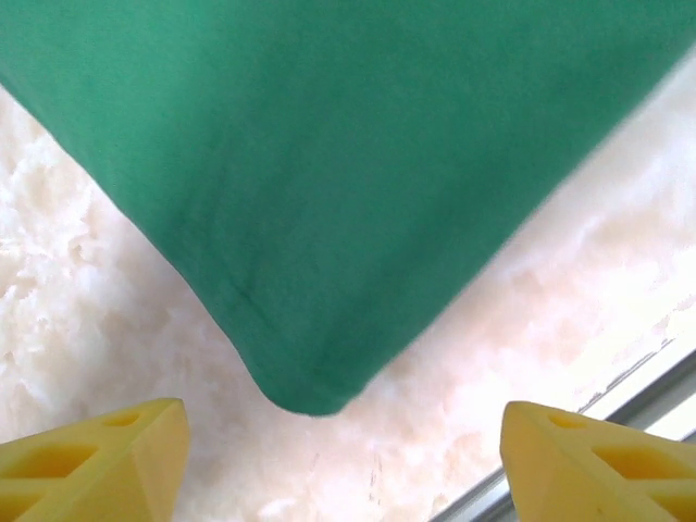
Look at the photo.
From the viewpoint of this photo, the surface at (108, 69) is 22.8cm away.
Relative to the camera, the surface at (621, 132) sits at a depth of 16.0cm.
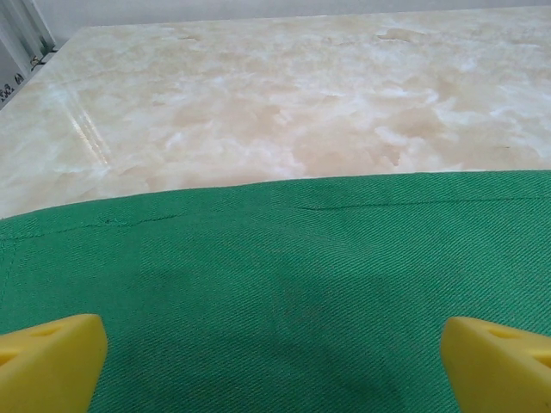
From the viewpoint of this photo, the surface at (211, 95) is 28.8cm away.
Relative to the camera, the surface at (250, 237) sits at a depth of 17.9cm.
